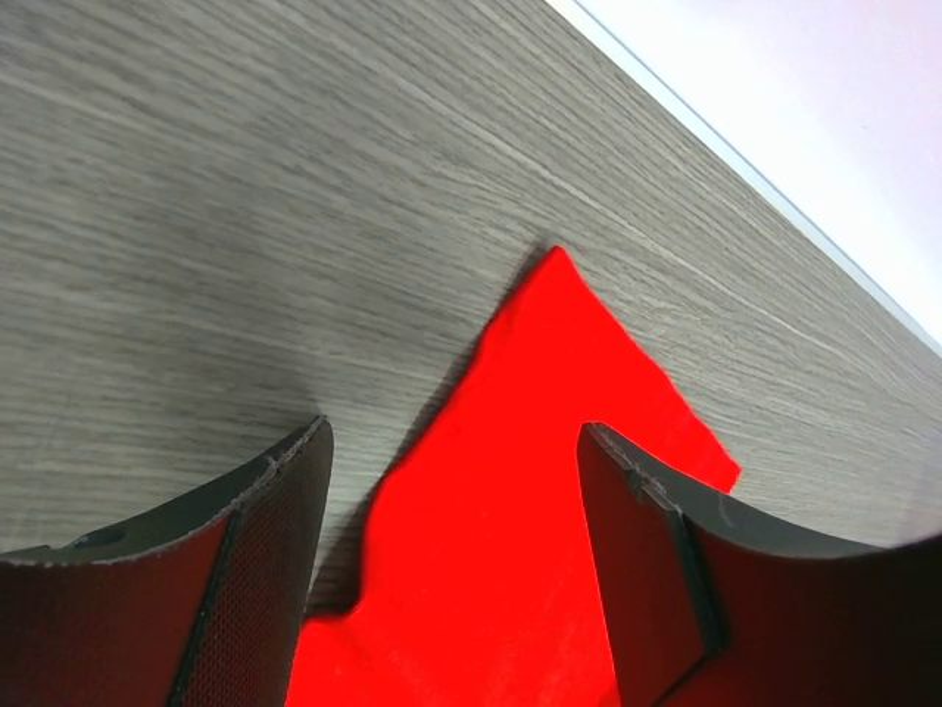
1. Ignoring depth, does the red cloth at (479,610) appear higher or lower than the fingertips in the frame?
In the frame, the red cloth at (479,610) appears lower than the fingertips.
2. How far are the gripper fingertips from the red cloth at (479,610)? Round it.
3 inches from the fingertips.
